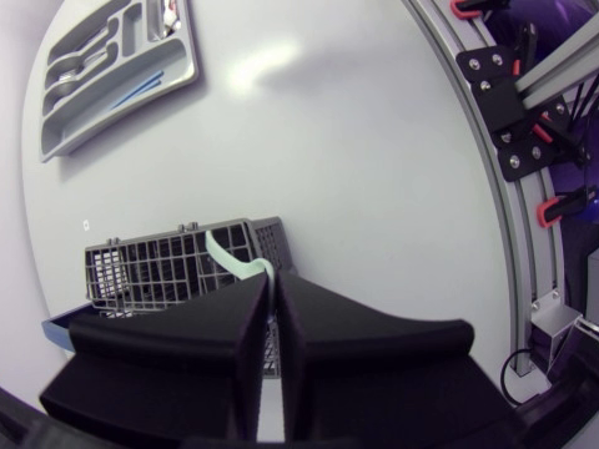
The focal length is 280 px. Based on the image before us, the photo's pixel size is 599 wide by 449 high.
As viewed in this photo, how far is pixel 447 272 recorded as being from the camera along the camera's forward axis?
312 mm

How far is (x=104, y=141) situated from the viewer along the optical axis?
381 millimetres

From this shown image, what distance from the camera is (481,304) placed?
30.6 centimetres

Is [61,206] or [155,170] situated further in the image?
[61,206]

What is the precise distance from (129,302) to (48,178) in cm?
42.8

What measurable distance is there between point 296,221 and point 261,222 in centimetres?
7.4

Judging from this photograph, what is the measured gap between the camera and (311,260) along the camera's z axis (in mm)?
338

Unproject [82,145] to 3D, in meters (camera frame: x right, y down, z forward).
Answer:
(-0.394, -0.140, 0.391)

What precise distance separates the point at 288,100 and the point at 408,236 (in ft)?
0.721

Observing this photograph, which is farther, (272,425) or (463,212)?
(272,425)

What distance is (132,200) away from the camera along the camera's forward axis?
1.234 feet

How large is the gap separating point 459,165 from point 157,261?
0.348 meters

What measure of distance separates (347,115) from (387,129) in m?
0.051

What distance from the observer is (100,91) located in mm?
354

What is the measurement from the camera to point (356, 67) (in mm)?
310

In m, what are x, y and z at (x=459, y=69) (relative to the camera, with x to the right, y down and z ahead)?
(0.191, -0.173, 0.253)

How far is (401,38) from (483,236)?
0.899 ft

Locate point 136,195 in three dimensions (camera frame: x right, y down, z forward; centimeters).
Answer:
(-24.4, -4.1, 37.4)

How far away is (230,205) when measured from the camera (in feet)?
1.147

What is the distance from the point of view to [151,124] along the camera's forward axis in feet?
1.187

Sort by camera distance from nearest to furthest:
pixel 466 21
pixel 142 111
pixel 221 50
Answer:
1. pixel 466 21
2. pixel 221 50
3. pixel 142 111

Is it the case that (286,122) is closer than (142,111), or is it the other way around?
(286,122)

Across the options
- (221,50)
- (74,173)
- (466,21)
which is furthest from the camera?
(74,173)
